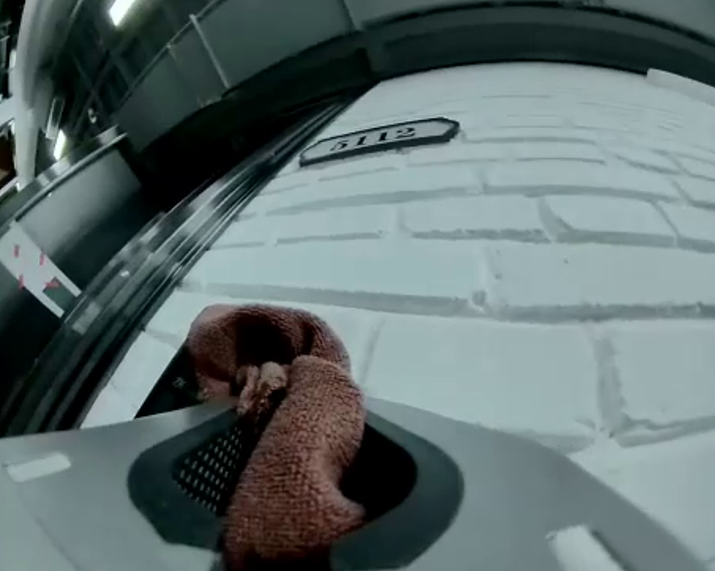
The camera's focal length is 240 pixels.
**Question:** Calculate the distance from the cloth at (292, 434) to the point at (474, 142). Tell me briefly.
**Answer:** ~14.8 inches

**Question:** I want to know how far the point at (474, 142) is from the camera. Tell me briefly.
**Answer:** The depth is 11.5 inches.

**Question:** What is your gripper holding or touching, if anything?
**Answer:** A reddish-brown cloth

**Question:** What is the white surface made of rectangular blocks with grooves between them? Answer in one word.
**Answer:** Wall

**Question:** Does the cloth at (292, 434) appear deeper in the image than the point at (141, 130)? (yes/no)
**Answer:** no

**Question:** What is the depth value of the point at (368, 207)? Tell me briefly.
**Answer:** Looks like 9.3 inches.

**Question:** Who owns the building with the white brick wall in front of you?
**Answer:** I can't tell from the photo who owns the building.

